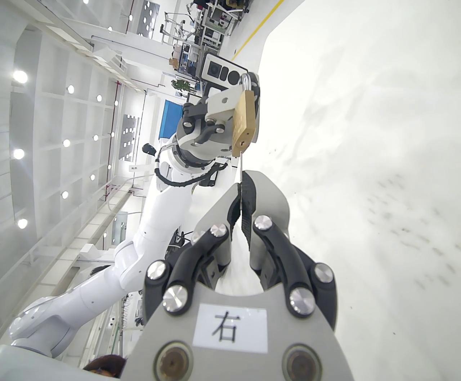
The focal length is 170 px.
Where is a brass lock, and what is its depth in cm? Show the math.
Pixel: (244, 117)
Endpoints: (243, 151), (245, 89)
Size in the image = sqrt((245 - 243)^2 + (151 - 89)^2) = 62 px
True size ≈ 4.5 cm
Depth = focal length * true size / size in the image = 170 * 4.5 / 62 = 12.3 cm
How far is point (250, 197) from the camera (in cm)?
10.6
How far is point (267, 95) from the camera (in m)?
0.466
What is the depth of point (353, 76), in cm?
22.8
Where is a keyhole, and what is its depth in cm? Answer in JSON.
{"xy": [244, 141], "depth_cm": 13.2}
